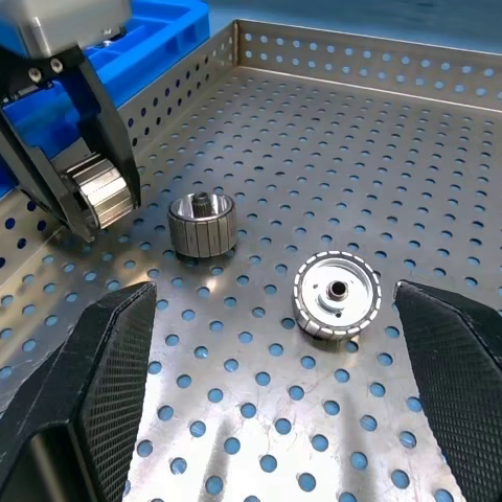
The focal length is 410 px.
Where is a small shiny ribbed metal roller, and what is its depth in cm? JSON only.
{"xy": [203, 219], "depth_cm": 20.8}
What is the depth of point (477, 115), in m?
0.314
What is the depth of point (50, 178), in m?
0.191
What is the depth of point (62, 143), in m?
0.233
